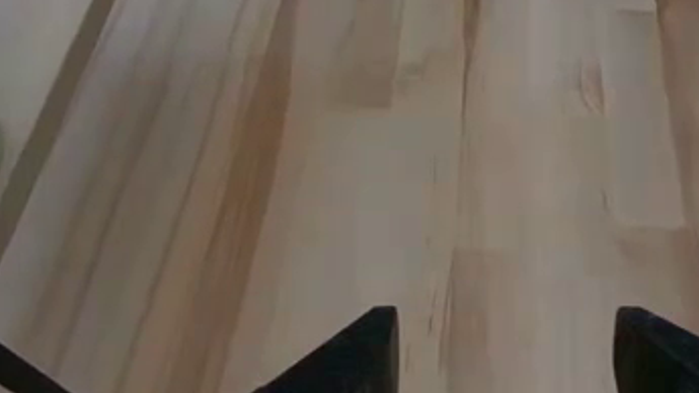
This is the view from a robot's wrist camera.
Depth-wise, the surface at (434, 88) exceeds the surface at (521, 282) by 9.0 cm.
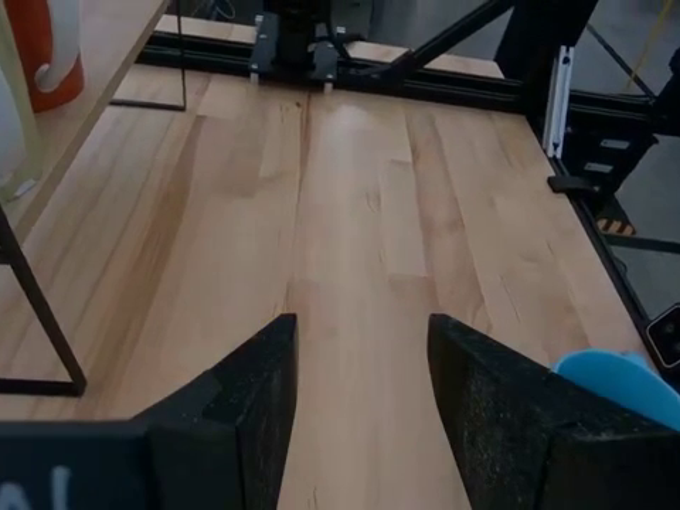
Depth-wise, the surface at (87, 38) exceeds the surface at (50, 21) by 13.4 cm.
